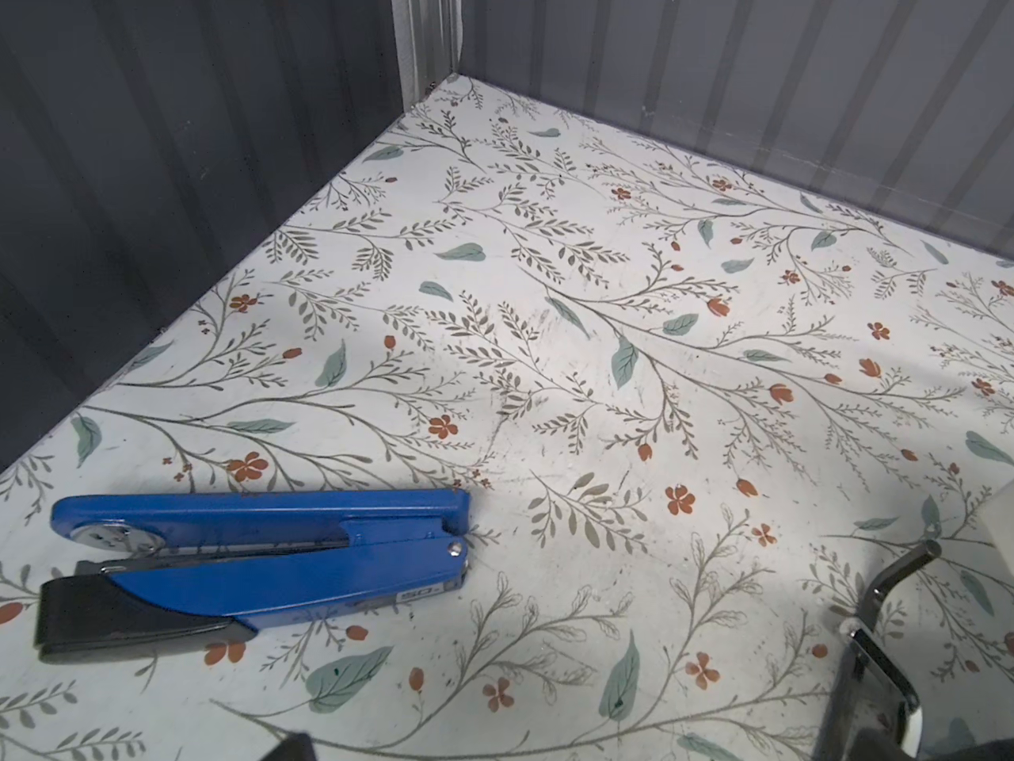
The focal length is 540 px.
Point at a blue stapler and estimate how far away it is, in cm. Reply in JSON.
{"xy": [239, 564], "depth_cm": 19.9}
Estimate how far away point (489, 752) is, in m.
0.204
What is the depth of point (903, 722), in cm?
22.5
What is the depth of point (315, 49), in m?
0.394
